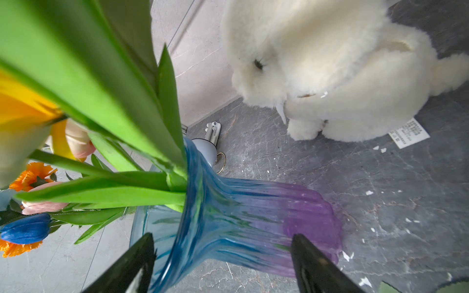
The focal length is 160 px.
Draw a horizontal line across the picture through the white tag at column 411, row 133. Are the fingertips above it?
no

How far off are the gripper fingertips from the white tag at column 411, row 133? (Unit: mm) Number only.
236

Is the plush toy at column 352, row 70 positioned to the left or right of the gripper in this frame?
right

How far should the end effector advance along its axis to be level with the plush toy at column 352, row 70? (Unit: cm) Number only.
5.6

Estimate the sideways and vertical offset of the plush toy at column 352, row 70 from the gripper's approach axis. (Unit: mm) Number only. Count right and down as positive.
[83, -82]

